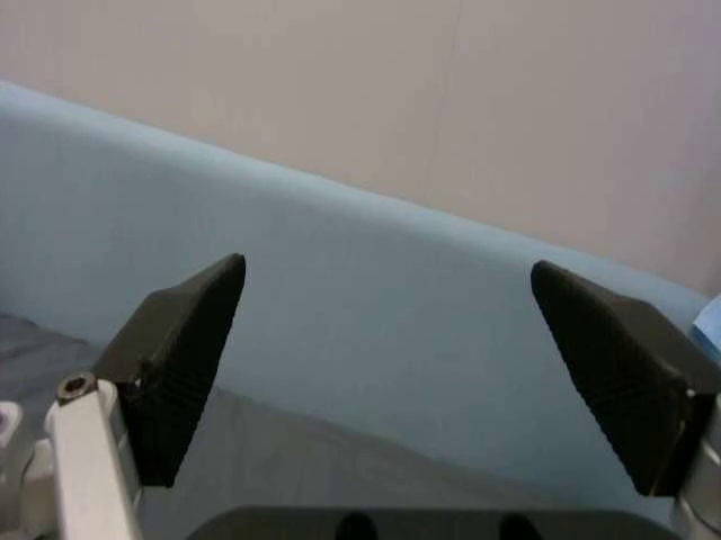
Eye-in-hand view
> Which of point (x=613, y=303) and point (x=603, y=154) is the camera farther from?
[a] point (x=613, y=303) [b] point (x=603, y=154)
b
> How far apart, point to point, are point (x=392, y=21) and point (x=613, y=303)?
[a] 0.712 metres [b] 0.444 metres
b
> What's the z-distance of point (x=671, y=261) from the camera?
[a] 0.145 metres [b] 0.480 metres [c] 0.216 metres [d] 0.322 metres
b
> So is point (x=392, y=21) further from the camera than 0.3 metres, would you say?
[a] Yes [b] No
a
